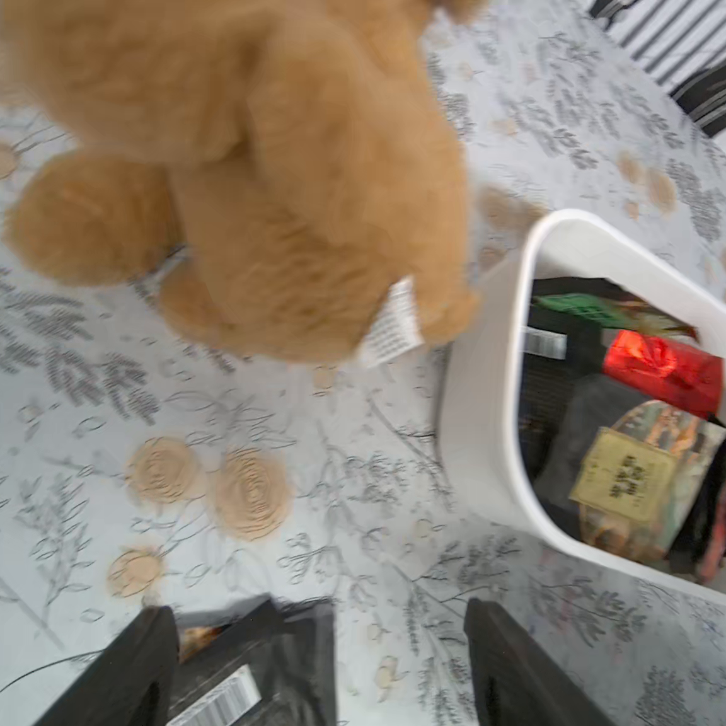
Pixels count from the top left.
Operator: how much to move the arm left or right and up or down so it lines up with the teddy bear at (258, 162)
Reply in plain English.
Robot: To point right at the teddy bear at (258, 162), I need to shift 14 millimetres left and 86 millimetres up.
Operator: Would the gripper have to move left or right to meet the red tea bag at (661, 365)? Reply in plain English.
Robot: To center on the red tea bag at (661, 365), the arm must translate right.
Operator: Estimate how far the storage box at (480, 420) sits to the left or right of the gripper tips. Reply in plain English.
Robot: Measured left/right from the fingertips, the storage box at (480, 420) sits 78 millimetres right.
